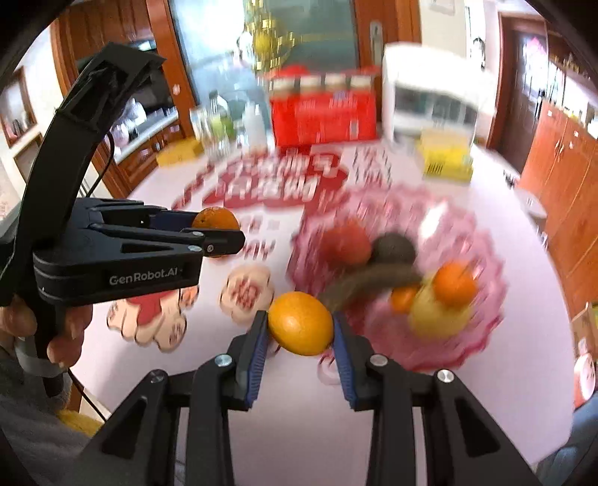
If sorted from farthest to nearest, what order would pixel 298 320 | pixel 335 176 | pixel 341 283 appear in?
1. pixel 335 176
2. pixel 341 283
3. pixel 298 320

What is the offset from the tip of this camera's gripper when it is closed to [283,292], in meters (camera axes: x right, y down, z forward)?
(-0.023, 0.011, 0.180)

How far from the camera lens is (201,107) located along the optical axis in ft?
2.164

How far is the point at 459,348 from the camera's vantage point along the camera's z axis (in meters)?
0.171

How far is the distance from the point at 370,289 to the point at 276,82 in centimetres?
53.5

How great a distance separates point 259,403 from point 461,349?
222 millimetres

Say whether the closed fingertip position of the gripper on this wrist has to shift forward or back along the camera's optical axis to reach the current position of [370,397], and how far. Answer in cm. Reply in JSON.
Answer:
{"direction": "back", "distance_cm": 6.7}

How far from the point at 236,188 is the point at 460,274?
0.464 m

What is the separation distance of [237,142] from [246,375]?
2.489ft

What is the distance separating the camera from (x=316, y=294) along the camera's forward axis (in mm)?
243

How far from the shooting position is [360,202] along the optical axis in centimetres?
32.4

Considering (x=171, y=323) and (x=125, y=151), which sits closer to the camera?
(x=171, y=323)

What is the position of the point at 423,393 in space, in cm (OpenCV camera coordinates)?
(4.3, 4.7, 6.1)

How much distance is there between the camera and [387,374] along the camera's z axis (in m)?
0.067

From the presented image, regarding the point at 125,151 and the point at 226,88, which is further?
the point at 125,151

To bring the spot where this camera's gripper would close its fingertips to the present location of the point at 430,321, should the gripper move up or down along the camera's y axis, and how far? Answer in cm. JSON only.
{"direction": "down", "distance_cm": 2.4}

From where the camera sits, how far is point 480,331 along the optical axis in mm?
173

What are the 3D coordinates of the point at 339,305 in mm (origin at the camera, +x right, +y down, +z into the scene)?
(37, 44, 202)

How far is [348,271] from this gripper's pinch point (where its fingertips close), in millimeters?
128

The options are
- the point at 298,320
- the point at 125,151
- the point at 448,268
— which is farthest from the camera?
the point at 125,151

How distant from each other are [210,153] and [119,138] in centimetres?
112.4

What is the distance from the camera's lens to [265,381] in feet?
0.772

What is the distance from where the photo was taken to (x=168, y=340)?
277mm

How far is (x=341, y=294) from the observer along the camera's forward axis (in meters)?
0.212

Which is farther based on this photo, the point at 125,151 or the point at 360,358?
the point at 125,151

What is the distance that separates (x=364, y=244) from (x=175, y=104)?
2.901ft

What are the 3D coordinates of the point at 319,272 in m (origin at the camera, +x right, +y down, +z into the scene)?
(0.023, 0.017, 0.266)
